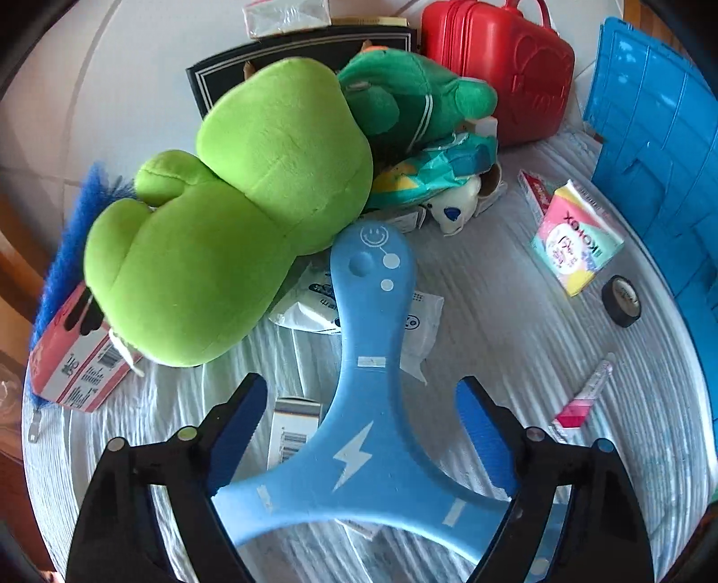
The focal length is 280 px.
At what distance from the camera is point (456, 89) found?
15.5 cm

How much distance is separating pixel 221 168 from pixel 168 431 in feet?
0.644

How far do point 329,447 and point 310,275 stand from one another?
0.126m

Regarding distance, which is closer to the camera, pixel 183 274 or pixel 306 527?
pixel 183 274

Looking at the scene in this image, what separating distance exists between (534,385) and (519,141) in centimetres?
36.9

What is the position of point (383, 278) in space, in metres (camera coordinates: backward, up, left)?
(-0.163, 0.015, -0.015)

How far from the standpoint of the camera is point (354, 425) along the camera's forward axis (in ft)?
0.428

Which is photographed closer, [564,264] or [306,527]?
[306,527]

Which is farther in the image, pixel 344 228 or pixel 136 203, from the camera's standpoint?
pixel 344 228

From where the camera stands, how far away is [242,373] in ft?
0.625

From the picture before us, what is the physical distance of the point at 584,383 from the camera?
0.165 m

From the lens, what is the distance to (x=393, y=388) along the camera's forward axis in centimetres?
14.0

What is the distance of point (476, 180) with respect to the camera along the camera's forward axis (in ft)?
0.663

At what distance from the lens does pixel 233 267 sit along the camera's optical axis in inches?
5.04

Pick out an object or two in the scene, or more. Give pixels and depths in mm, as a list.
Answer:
- big green plush [234, 225]: 122 mm
- white packet [421, 322]: 183 mm
- blue boomerang [359, 404]: 136 mm

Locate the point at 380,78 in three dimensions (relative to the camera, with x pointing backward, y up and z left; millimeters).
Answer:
(-144, 156, -16)

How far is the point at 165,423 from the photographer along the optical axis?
0.168 metres

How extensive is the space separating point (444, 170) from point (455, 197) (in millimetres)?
58
